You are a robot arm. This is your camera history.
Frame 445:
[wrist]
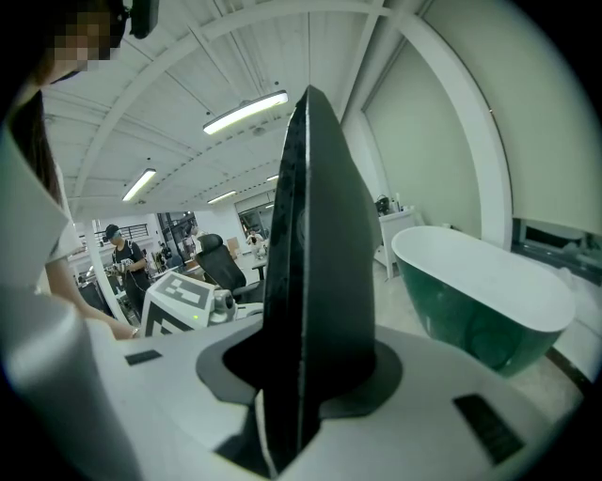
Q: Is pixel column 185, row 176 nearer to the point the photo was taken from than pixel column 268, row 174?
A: yes
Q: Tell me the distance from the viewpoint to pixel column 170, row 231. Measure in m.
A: 4.62 m
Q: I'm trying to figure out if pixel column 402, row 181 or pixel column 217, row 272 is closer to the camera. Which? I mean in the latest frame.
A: pixel column 217, row 272
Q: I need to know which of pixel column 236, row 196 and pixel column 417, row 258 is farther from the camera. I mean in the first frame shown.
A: pixel column 236, row 196
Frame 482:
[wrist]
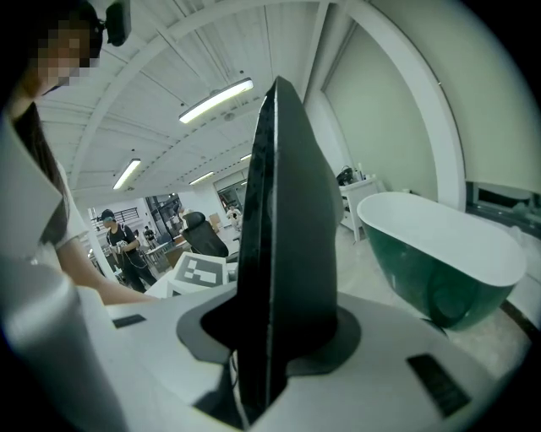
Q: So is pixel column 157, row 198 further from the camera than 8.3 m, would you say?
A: no
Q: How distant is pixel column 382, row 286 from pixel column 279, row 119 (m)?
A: 1.35 m
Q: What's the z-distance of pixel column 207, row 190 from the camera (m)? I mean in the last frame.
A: 4.95 m
